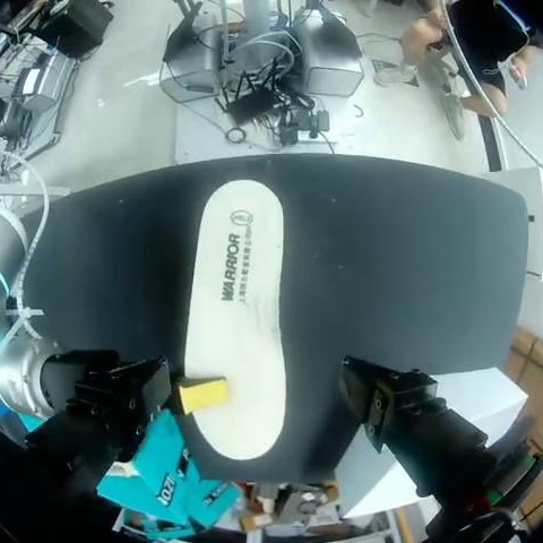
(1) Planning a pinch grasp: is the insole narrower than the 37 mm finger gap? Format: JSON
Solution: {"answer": false}
